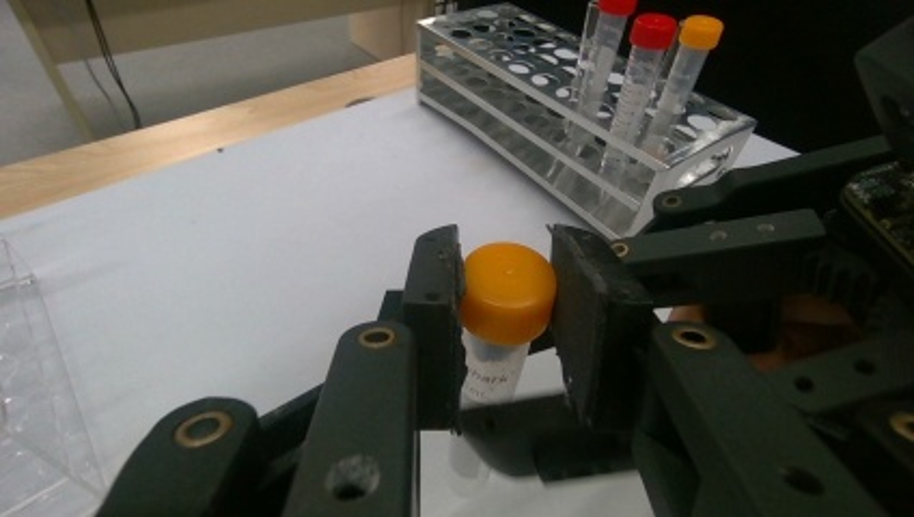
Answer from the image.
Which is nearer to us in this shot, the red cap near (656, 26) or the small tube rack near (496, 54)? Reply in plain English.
Of the red cap near (656, 26) and the small tube rack near (496, 54), the one in front from the camera's view is the red cap.
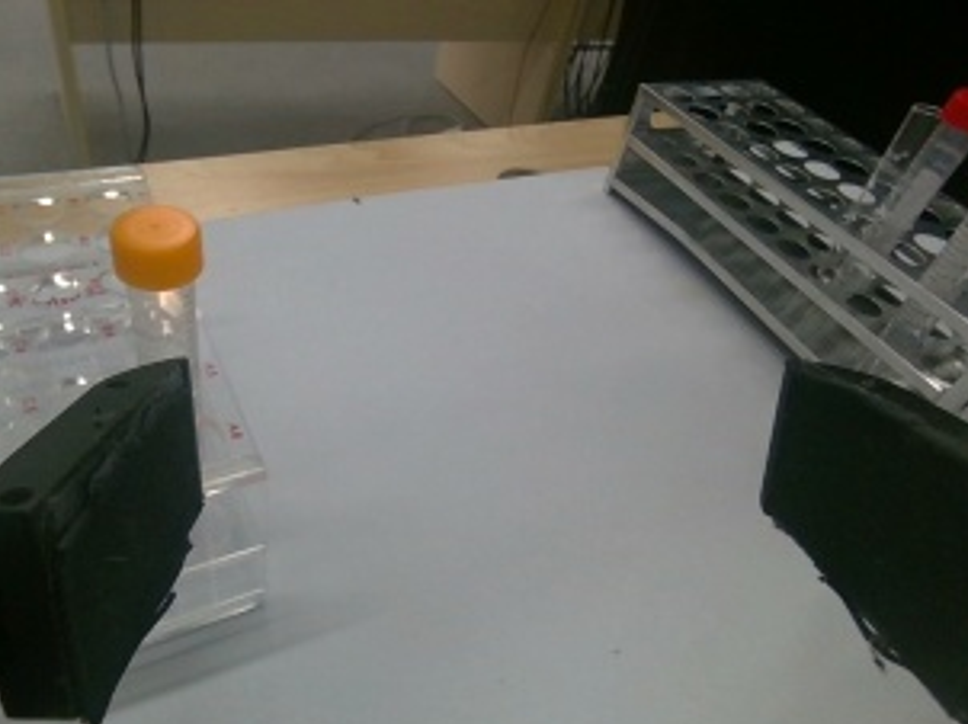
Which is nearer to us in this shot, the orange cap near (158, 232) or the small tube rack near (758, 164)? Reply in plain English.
Of the orange cap near (158, 232) and the small tube rack near (758, 164), the one in front from the camera's view is the orange cap.
